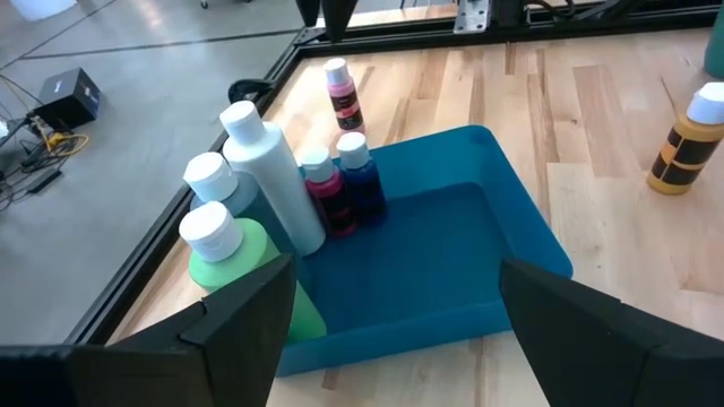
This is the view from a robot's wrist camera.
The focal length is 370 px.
1. Sorting items by how far they are from the camera, farthest first, does the green bottle at pixel x=230, y=242 come after the pink paint bottle at pixel x=341, y=83?
yes
2. Moving at the same steady speed straight from the camera, which could the gripper reach last, the green bottle at pixel x=230, y=242 or the pink paint bottle at pixel x=341, y=83?
the pink paint bottle
3. If a divider were set up midway between the pink paint bottle at pixel x=341, y=83 and the white cap at pixel x=209, y=231, which compartment would the white cap at pixel x=209, y=231 end up in, from the camera's view: left or right?
left
4. Suppose a calibration error shifted a marker from the white cap at pixel x=209, y=231 to the small red bottle at pixel x=322, y=176. In which direction is the shift, right or left?
right
5. If the image were flipped so that left becomes right, which side of the pink paint bottle at pixel x=341, y=83 would the green bottle at pixel x=230, y=242 be on, right or left?
right
